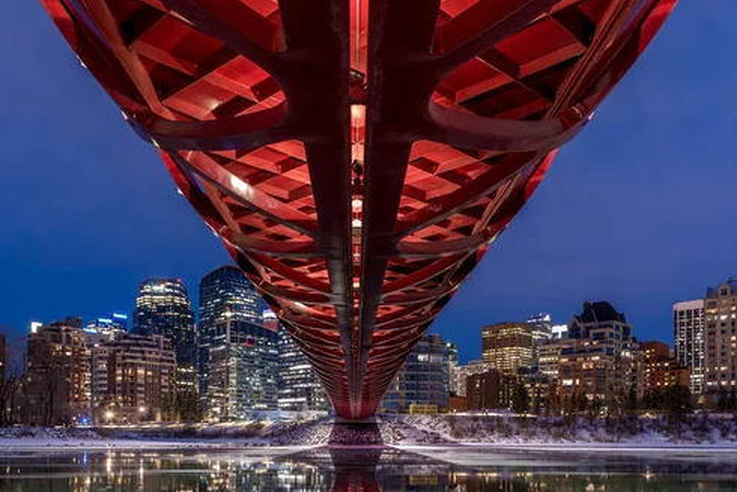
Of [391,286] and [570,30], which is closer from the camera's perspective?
[570,30]

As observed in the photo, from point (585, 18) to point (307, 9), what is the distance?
4556 mm

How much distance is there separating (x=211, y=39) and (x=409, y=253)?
6458 millimetres

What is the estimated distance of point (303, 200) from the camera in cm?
1503

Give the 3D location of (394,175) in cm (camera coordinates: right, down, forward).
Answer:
(36, -98, 1042)

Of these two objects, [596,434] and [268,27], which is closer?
[268,27]

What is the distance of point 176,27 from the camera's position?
9.19 meters

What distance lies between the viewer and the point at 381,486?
80.3ft

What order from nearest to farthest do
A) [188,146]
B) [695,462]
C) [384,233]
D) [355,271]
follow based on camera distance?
[188,146]
[384,233]
[355,271]
[695,462]

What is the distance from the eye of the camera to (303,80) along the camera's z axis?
24.6 feet

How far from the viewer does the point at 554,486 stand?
2506 cm

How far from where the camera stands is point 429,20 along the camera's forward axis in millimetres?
6455

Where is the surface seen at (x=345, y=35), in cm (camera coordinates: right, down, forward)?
(-21, -187, 664)

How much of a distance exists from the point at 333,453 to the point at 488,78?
3737 cm

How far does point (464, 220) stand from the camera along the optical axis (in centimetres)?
1698

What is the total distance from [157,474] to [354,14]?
25560 mm

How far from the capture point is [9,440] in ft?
221

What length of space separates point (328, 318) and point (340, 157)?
15936mm

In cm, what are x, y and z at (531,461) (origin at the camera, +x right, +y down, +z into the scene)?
(843, 1112, 3890)

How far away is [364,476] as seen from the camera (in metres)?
28.3

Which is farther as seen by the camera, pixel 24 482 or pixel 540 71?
pixel 24 482

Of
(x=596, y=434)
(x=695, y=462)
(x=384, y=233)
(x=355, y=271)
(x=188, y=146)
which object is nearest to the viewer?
(x=188, y=146)

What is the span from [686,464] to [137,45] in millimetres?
37694
